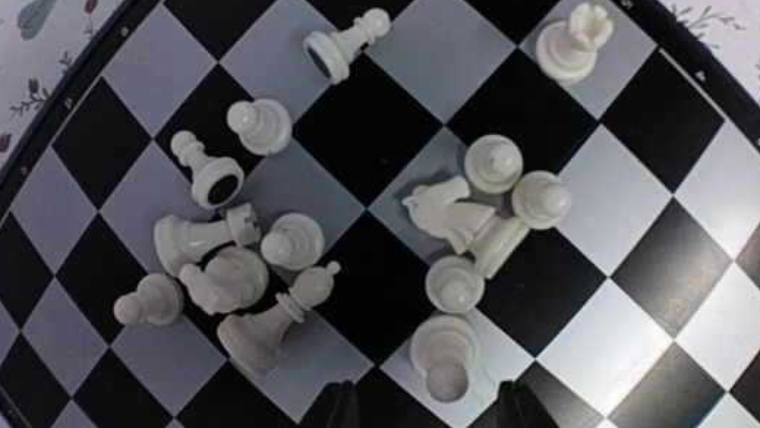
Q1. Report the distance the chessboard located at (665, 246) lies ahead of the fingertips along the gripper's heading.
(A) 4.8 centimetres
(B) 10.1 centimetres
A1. A

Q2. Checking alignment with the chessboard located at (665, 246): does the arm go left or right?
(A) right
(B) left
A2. A

